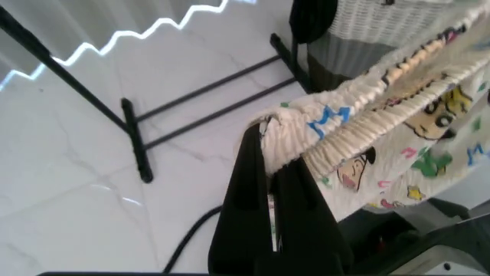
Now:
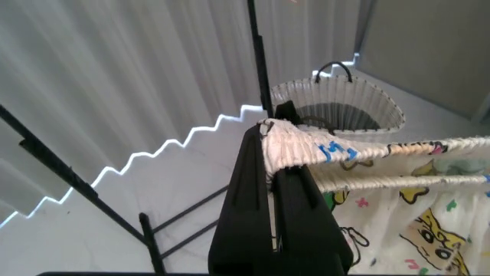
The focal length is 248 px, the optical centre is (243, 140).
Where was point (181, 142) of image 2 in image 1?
[177, 23]
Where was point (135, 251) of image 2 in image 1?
[115, 140]
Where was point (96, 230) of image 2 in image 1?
[73, 113]
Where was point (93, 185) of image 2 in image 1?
[67, 62]
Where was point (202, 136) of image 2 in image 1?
[203, 17]
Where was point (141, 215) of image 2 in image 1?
[123, 100]
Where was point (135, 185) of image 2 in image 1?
[118, 68]
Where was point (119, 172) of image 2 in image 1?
[100, 51]
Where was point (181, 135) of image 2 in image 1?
[176, 13]
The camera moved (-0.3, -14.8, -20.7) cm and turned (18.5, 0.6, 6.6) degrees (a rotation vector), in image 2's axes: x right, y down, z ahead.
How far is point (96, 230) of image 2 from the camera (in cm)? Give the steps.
Match in image 1: (73, 113)
Lens distortion: small
Corrected for the turn = (73, 113) rotated by (-18.5, -0.6, -6.6) degrees = (67, 215)
Disparity in x = 67 − 96 = -29 px
Pixels from centre = 67 − 243 = -176 px
Depth = (focal length × move right − pixels from centre × move ahead) / disparity = (248 × (-0.3) − (-176) × (-20.7)) / (-29) = (-74.4 − 3643.2) / (-29) = -3717.6 / (-29) = 128.2 cm
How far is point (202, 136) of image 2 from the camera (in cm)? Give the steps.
Match in image 1: (203, 17)
Lens distortion: small
Corrected for the turn = (203, 17) rotated by (-18.5, -0.6, -6.6) degrees = (196, 110)
Disparity in y = 110 − 136 = -26 px
Pixels from centre = 110 − 140 = -30 px
Depth = (focal length × move down − pixels from centre × move ahead) / disparity = (248 × (-14.8) − (-30) × (-20.7)) / (-26) = (-3670.4 − 621) / (-26) = -4291.4 / (-26) = 165.1 cm
